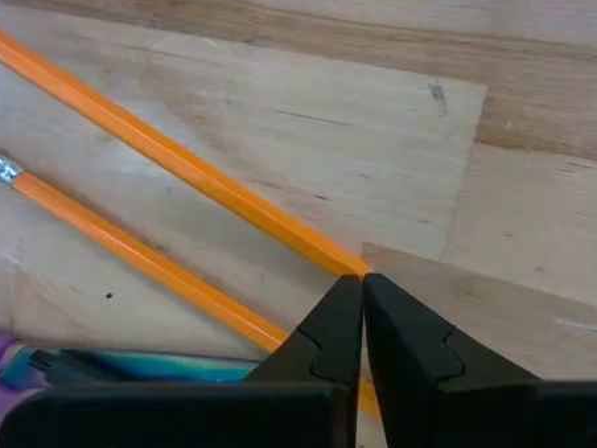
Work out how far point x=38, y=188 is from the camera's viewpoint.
roughly 14.4 cm

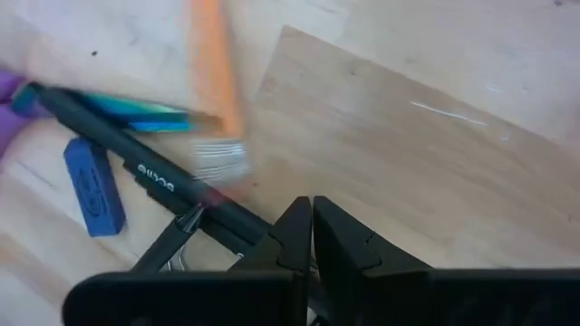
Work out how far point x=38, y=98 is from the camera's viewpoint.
roughly 13.7 cm

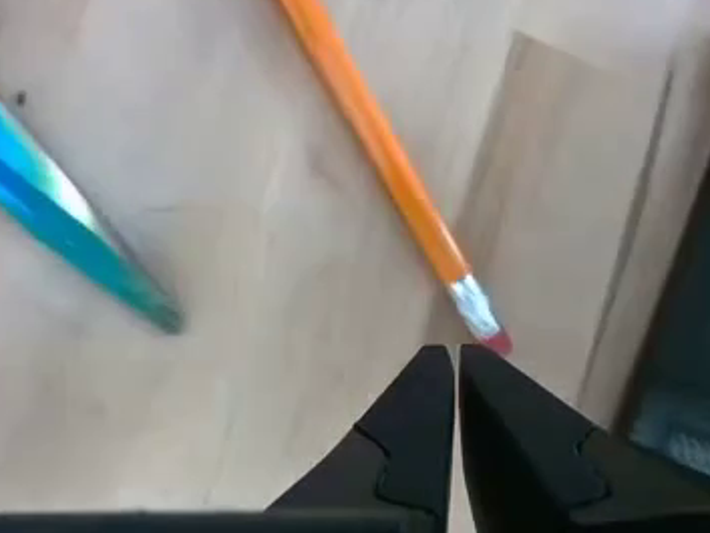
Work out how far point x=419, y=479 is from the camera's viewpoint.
roughly 6.3 cm

